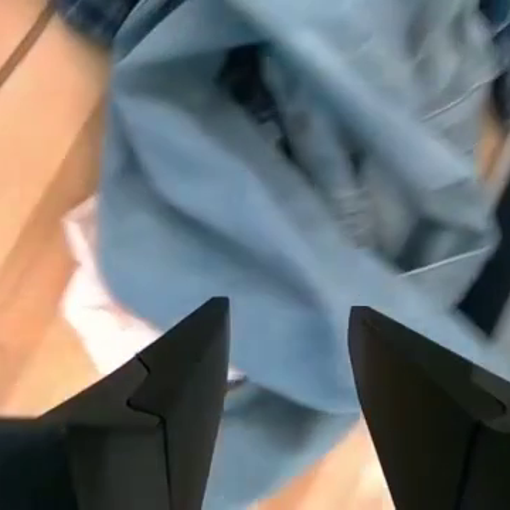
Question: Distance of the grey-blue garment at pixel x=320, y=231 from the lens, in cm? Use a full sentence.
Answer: The grey-blue garment at pixel x=320, y=231 has a depth from the camera of 26.6 centimeters.

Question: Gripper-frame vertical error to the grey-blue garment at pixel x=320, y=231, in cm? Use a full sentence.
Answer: For the arm to point straight at the grey-blue garment at pixel x=320, y=231, its up/down shift in the end effector's frame is 2.4 centimeters down.

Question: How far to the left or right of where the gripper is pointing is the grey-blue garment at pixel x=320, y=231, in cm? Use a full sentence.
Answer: The off-center distance of the grey-blue garment at pixel x=320, y=231 from the gripper centerline is 3.1 centimeters to the right.

